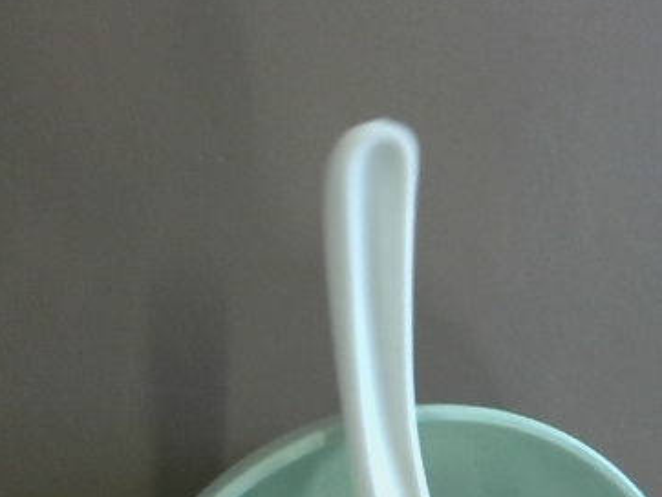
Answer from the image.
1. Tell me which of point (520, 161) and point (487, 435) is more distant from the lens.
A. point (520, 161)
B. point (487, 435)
A. point (520, 161)
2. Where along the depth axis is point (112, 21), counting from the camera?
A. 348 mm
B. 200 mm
B. 200 mm
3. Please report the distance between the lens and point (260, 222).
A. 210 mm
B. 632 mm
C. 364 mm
A. 210 mm
